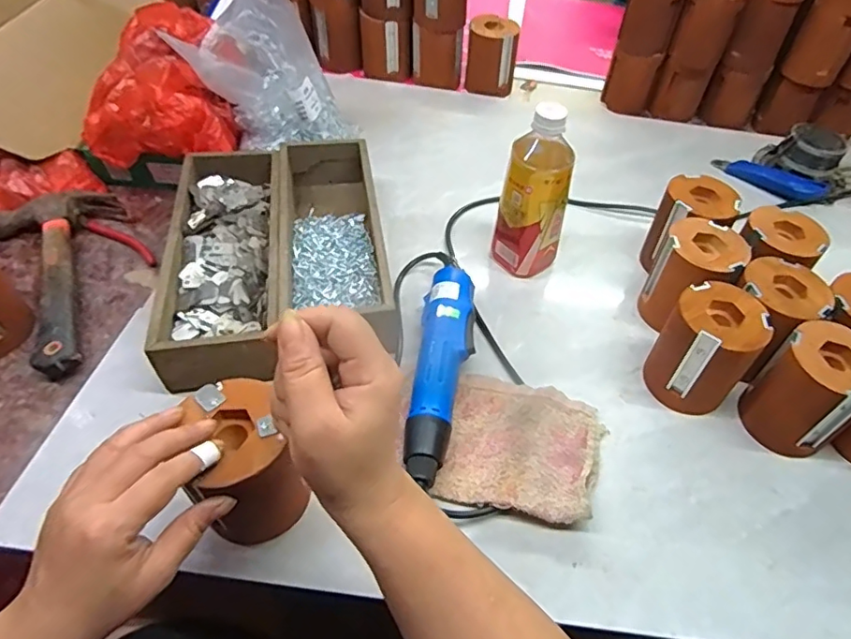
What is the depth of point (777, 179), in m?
0.76
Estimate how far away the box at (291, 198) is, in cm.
56.2
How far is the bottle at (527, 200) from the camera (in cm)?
56.7
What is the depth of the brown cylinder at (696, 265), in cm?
56.0
